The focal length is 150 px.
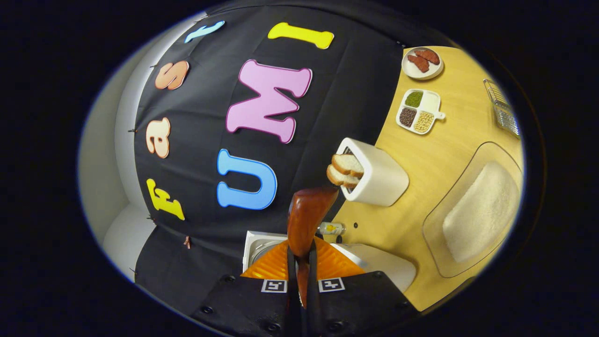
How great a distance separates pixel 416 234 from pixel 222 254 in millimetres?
1027

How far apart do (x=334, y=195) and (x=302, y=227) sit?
0.03m

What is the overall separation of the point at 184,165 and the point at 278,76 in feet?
2.21

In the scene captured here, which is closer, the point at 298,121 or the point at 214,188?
the point at 298,121

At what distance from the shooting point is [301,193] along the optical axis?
3.58 inches

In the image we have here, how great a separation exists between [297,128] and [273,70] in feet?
0.99

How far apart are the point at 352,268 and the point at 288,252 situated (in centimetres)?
5.4

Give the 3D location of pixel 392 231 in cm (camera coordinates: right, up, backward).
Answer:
(28.5, -20.8, -36.1)

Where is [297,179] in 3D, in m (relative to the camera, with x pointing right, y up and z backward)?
(-0.008, -0.038, -0.688)

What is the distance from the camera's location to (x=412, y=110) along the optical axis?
332 mm

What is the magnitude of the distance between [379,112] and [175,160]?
3.469ft

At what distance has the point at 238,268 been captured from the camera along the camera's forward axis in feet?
2.51

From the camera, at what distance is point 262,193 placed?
70.9cm

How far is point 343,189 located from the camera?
0.42 m

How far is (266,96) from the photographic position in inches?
20.22

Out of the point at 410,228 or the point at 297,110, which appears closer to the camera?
the point at 410,228

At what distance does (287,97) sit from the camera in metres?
0.52

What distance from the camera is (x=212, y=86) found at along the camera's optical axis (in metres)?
0.47

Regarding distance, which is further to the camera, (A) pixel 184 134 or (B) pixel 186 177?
(B) pixel 186 177

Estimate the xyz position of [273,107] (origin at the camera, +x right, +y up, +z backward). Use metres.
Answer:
(-0.104, 0.292, -0.537)

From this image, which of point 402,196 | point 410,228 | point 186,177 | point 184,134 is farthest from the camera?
point 186,177

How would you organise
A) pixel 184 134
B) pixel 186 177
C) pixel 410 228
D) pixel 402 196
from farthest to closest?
pixel 186 177 > pixel 184 134 > pixel 402 196 > pixel 410 228

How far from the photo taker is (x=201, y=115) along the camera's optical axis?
0.52 m
